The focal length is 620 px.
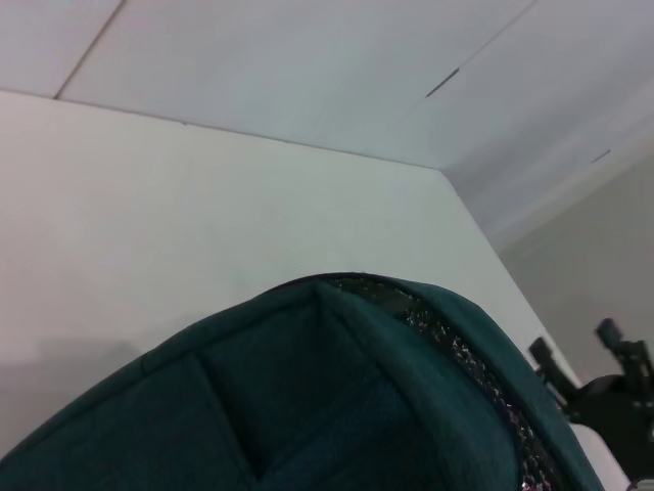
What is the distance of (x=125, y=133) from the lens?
0.457m

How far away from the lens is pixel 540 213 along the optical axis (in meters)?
1.516

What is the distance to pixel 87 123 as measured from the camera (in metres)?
0.434

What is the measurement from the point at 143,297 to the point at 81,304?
43 mm

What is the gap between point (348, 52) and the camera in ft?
1.731

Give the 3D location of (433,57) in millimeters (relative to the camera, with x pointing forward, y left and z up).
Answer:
(599, -108, 182)

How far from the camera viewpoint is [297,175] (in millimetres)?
606

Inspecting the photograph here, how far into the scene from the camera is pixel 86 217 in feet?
1.270

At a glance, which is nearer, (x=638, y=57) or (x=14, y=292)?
(x=14, y=292)

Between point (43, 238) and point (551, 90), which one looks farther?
point (551, 90)

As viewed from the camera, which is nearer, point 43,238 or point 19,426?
point 19,426

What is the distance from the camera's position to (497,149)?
3.072 ft

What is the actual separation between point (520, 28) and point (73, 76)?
43.2cm

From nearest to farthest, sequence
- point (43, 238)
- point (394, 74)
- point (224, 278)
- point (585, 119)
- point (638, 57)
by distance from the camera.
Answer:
point (43, 238), point (224, 278), point (394, 74), point (638, 57), point (585, 119)

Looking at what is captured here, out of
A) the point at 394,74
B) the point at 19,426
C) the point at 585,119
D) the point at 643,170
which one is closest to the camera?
the point at 19,426

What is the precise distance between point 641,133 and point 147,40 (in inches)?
44.66

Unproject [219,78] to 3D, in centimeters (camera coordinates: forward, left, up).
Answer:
(48.0, 7.8, 13.1)

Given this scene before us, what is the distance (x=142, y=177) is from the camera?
0.445m

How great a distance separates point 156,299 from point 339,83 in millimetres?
279

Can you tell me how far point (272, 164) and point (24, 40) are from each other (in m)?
0.256

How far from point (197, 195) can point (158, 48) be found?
4.35 inches

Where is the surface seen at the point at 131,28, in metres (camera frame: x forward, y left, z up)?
(0.395, 0.119, 0.139)

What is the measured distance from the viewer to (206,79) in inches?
18.69
